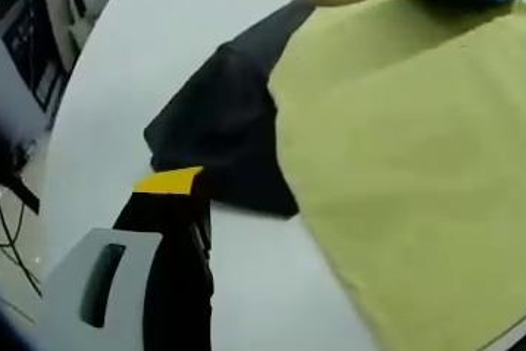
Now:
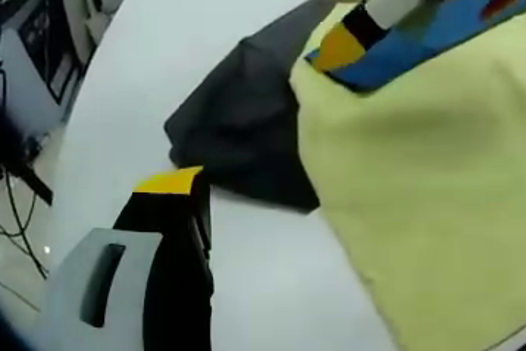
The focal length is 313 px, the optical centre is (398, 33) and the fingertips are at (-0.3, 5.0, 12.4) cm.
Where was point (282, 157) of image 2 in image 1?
[261, 163]
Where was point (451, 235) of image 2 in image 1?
[435, 239]
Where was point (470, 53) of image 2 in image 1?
[454, 55]
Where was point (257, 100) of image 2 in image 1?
[236, 106]
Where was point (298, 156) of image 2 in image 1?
[276, 162]
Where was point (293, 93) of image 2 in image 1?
[271, 98]
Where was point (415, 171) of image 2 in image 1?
[397, 174]
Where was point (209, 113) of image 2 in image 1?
[189, 120]
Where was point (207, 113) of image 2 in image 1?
[187, 120]
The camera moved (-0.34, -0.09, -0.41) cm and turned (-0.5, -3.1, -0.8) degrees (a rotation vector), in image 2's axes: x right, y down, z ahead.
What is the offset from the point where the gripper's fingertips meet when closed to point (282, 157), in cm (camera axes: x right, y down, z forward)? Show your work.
Same point in image 1: (261, 163)
Lens distortion: too large to triangulate
Depth ≈ 20.9 cm
Right of the camera ≈ -8.6 cm
Down from the camera ≈ 9.3 cm
From the fingertips = (right, down, depth) - fingertips = (-8.6, 9.3, 20.9) - (-0.3, 5.0, 12.4) = (-8.3, 4.3, 8.5) cm
Between the fingers? no
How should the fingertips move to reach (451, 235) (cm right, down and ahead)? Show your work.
Same point in image 1: (435, 239)
Lens distortion: too large to triangulate
Depth ≈ 16.4 cm
Right of the camera ≈ 3.4 cm
Down from the camera ≈ 12.6 cm
From the fingertips = (right, down, depth) - fingertips = (3.4, 12.6, 16.4) - (-0.3, 5.0, 12.4) = (3.7, 7.6, 4.0) cm
Between the fingers? no
